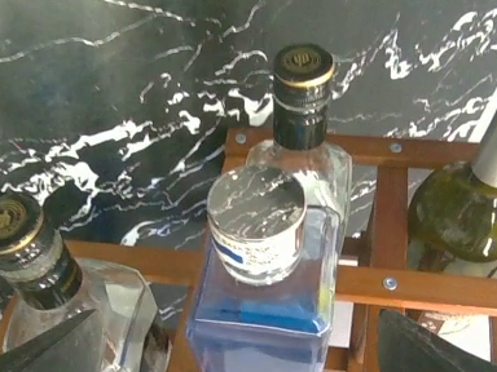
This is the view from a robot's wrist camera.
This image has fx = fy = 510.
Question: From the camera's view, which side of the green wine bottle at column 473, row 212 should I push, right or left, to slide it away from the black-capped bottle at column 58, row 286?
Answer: left

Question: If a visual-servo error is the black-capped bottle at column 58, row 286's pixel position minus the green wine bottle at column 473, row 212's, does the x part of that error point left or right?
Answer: left

